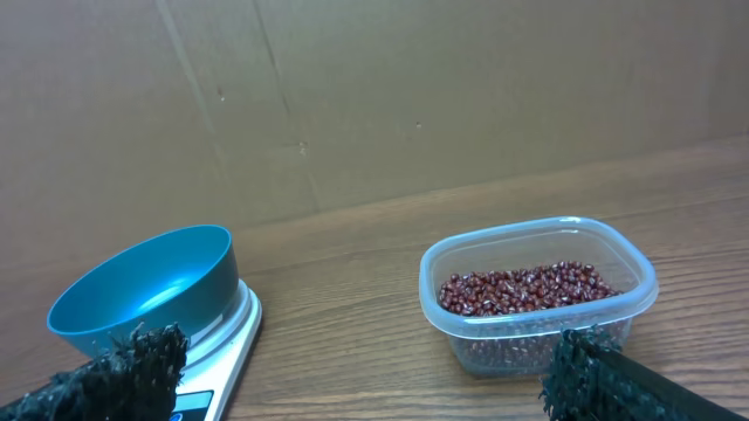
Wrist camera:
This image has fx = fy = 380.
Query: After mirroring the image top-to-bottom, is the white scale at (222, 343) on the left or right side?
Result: left
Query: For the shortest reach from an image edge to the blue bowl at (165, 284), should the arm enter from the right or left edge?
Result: left
